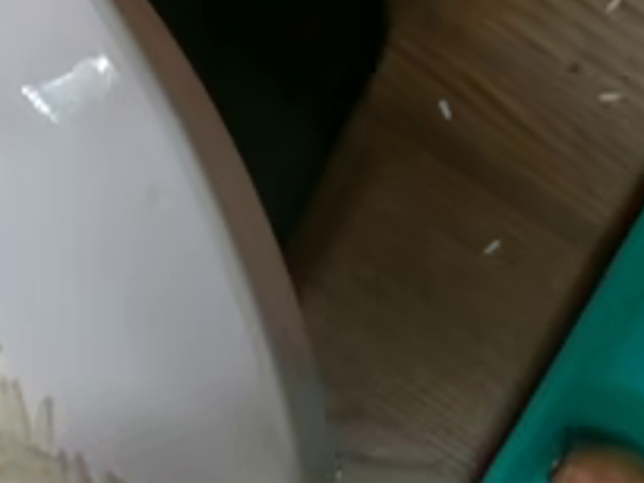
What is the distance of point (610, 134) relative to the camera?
0.990ft

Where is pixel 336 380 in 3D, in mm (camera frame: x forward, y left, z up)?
(335, -5, -45)

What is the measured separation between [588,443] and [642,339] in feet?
0.118

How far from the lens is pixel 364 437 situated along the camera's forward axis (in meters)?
0.335

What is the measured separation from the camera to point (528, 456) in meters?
0.310

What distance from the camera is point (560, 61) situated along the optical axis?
0.302 m

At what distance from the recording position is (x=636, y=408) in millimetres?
309

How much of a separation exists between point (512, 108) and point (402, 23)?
42 millimetres

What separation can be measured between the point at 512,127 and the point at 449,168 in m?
0.023

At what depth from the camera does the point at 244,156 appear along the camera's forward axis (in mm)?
327

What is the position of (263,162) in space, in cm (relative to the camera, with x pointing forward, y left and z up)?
(32.5, 1.8, 2.5)

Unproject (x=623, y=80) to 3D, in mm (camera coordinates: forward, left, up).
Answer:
(299, -88, 47)

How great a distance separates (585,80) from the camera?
30.1 cm

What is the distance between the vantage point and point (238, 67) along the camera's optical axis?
12.74 inches

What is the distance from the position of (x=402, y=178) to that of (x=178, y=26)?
0.086 metres

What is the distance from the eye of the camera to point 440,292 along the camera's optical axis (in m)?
0.322
